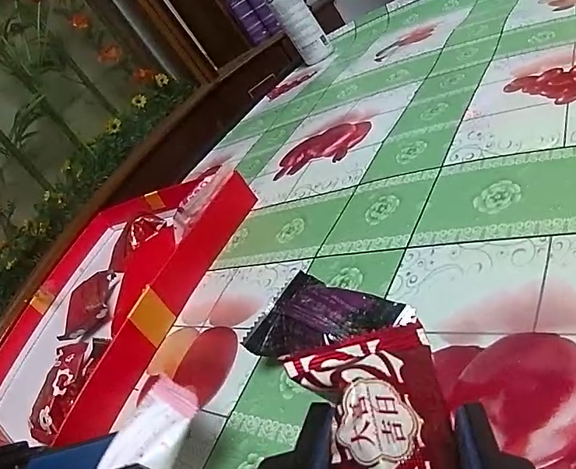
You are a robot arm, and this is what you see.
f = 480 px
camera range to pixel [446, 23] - 466 millimeters
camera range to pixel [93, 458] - 177 millimeters
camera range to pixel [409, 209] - 236 millimeters
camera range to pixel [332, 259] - 246 millimeters
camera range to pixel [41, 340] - 458 millimeters
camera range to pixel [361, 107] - 401 millimeters
